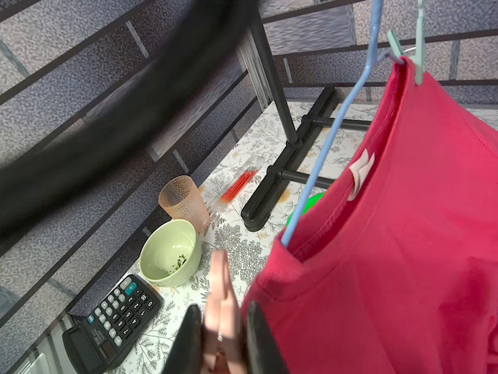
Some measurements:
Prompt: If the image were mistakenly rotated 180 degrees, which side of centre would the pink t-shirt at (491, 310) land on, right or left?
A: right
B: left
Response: B: left

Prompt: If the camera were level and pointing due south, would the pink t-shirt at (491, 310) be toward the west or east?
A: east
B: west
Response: B: west

